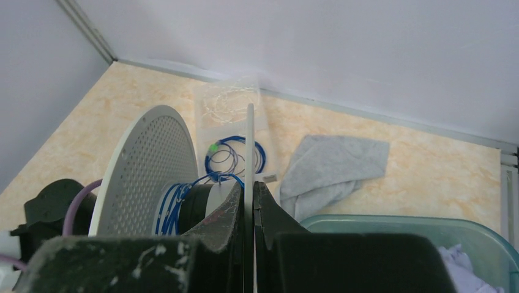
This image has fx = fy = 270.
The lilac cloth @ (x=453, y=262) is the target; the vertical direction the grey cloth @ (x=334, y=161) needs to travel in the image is down.
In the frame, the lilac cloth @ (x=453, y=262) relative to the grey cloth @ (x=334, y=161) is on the right.
